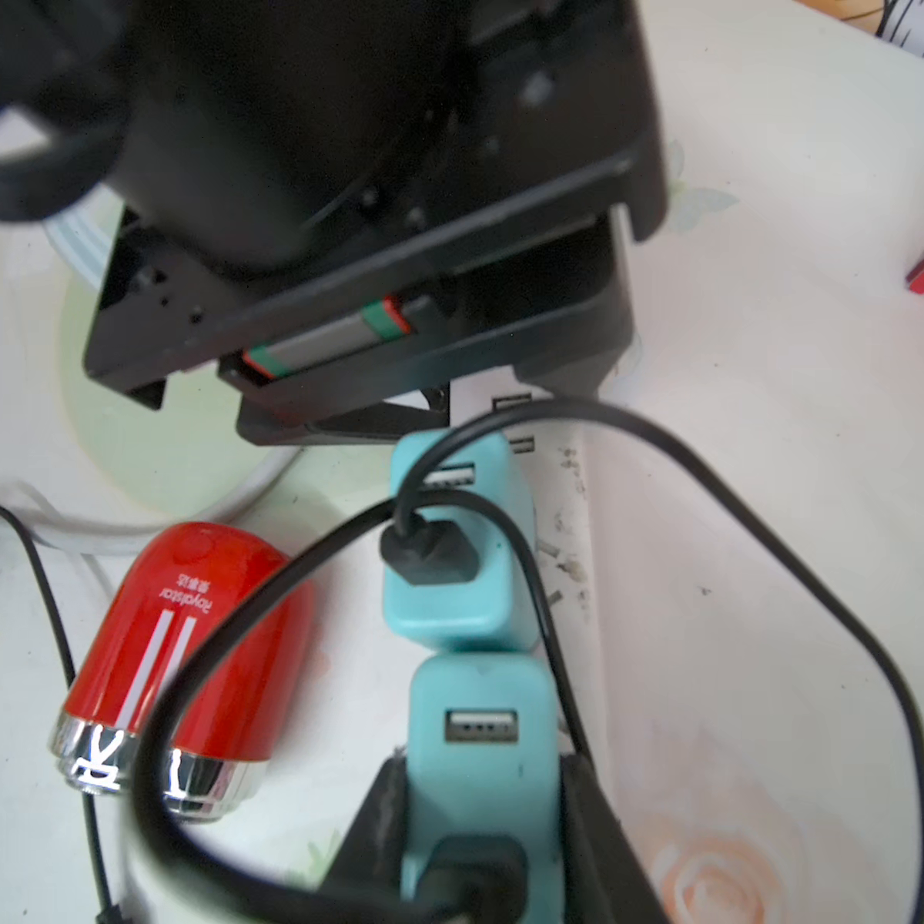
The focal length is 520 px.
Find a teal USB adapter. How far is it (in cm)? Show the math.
Location: (481, 719)
Opposite edges: (408, 787), (560, 787)
Size in pixels = 560 - 408 = 152 px
Actual size ~ 2.4 cm
Depth = focal length * actual size / size in pixels = 520 * 2.4 / 152 = 8.2 cm
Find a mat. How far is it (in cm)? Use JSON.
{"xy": [757, 760], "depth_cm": 15.0}
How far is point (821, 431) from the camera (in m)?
0.180
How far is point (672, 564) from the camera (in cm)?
16.8
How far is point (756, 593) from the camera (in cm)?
16.5
